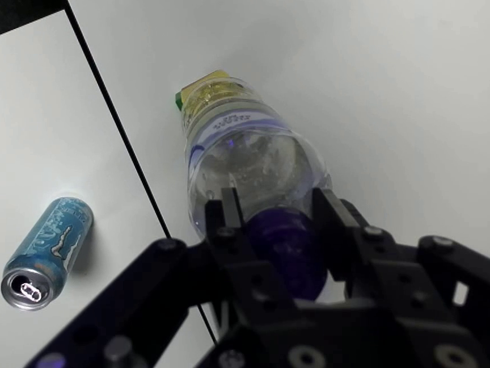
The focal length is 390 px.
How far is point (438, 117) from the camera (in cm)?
53.6
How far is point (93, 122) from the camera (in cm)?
51.4
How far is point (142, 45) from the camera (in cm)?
48.2
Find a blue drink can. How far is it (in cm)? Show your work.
Location: (38, 267)
Edge pixels: (22, 241), (72, 265)
Size in the image = sqrt((72 - 22)^2 + (265 - 241)^2) = 55 px
Actual size ≈ 6.0 cm
Distance = focal length * actual size / size in the image = 390 * 6.0 / 55 = 42.5 cm
